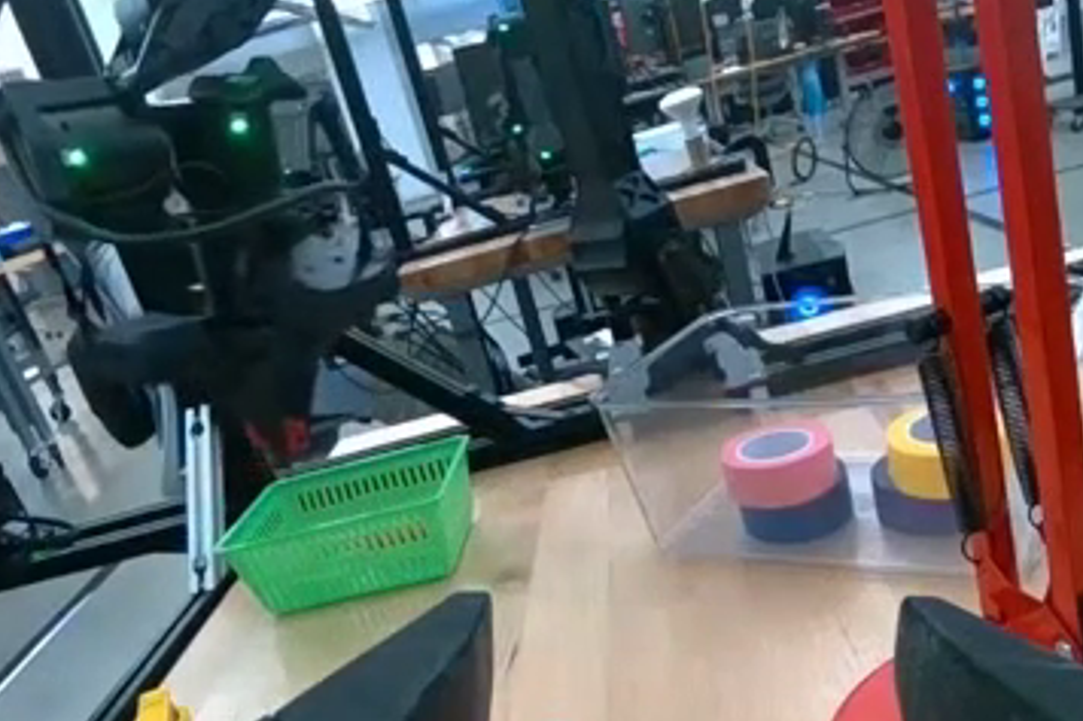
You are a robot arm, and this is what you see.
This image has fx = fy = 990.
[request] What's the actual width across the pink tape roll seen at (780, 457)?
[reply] Roughly 5.4 cm
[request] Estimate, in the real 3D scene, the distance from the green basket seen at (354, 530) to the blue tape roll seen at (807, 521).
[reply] Roughly 27.3 cm
